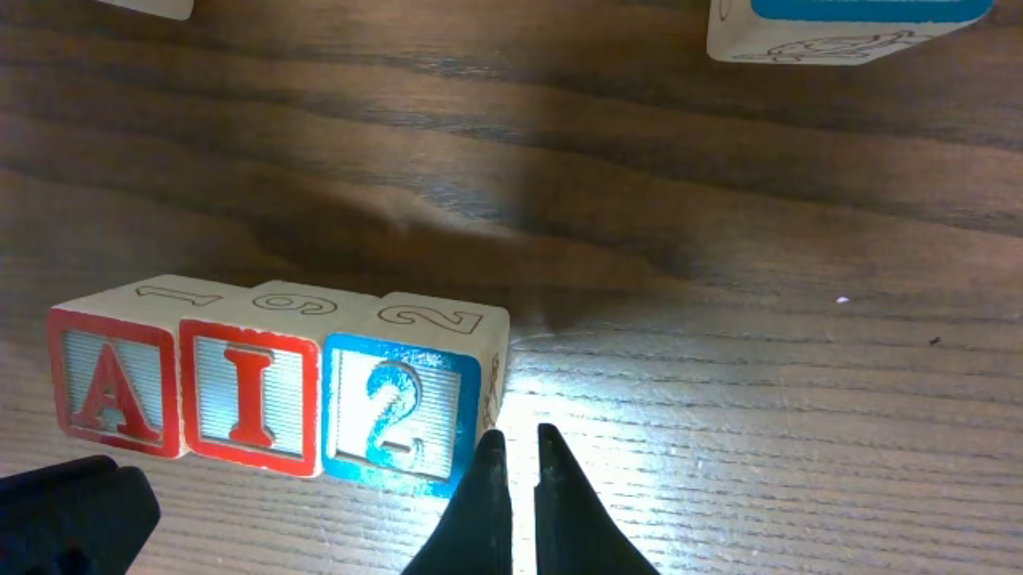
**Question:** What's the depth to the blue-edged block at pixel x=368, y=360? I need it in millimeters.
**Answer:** Approx. 92mm.

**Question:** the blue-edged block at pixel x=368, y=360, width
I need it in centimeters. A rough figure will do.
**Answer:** Approx. 3cm.

